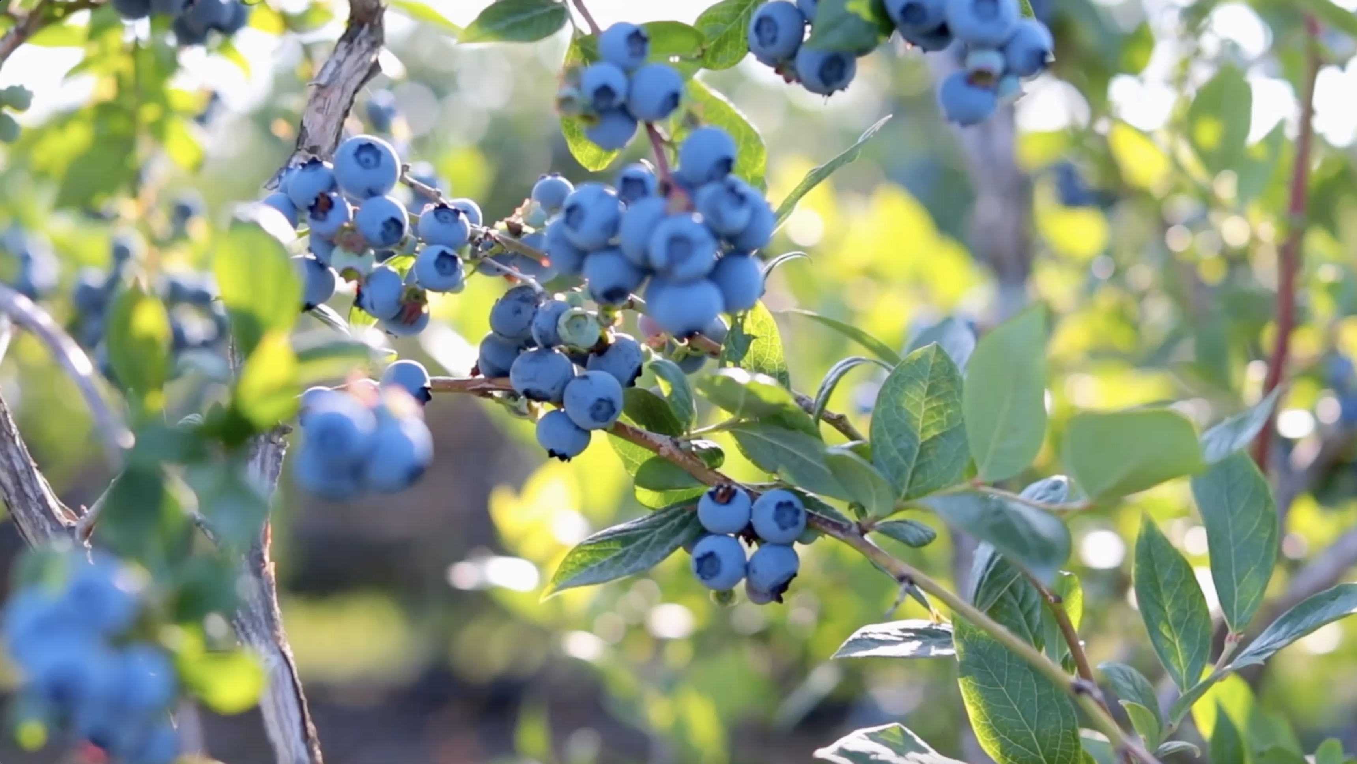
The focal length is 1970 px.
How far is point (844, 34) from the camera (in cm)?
41.6
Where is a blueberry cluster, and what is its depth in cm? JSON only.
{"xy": [665, 235], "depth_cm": 38.2}
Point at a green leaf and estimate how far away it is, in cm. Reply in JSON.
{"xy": [1238, 534], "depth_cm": 49.3}
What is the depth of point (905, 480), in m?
0.433
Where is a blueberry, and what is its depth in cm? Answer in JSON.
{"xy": [398, 454], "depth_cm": 35.6}
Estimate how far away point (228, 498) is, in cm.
34.1
